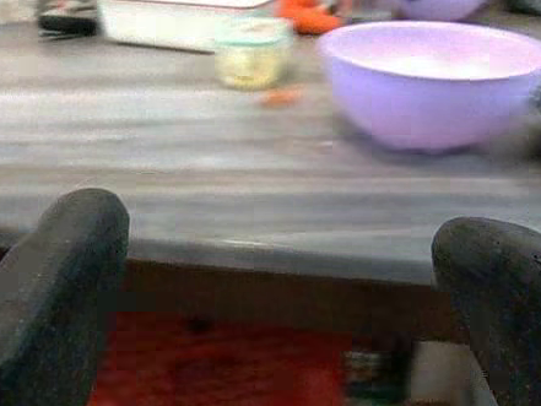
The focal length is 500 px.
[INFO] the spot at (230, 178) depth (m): 0.30
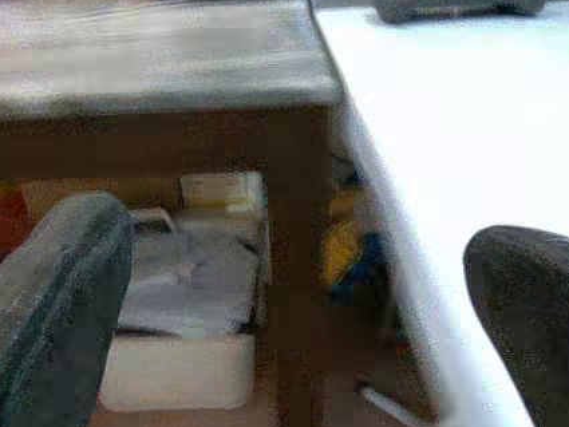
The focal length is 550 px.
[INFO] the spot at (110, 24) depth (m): 0.67
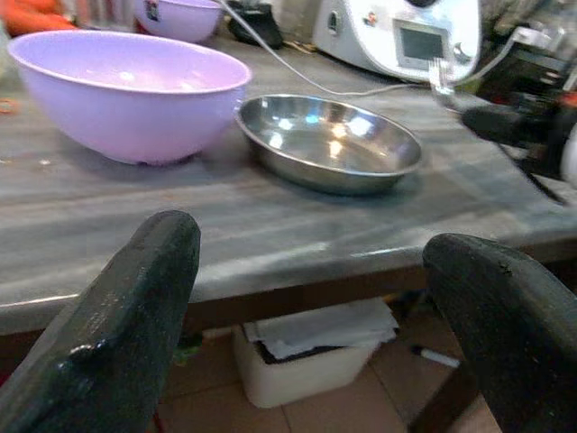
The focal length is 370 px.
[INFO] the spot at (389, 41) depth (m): 0.60
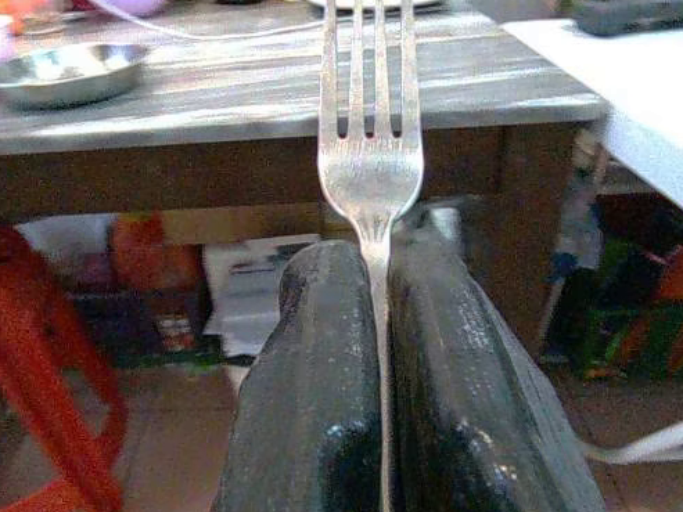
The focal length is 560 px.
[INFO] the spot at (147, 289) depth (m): 1.13
